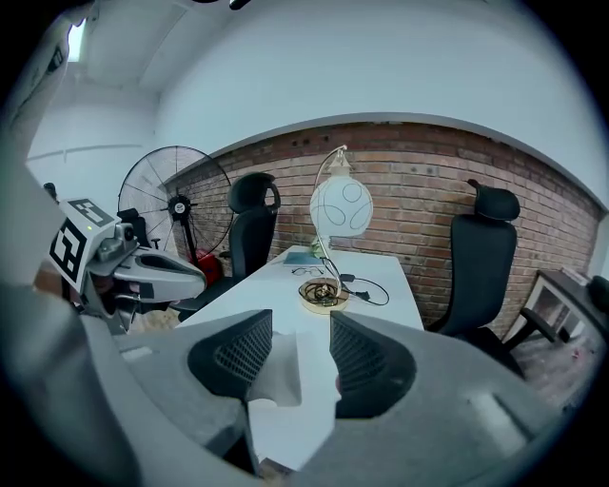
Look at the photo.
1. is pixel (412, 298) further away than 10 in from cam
yes
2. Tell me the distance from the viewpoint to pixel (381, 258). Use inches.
That's 26.6 in.
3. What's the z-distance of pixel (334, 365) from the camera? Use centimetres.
Depth: 22.1 cm.
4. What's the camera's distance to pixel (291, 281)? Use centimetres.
Roughly 51.9 cm from the viewpoint.
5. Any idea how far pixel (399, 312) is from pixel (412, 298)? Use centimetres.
Best guess: 9.4 cm.
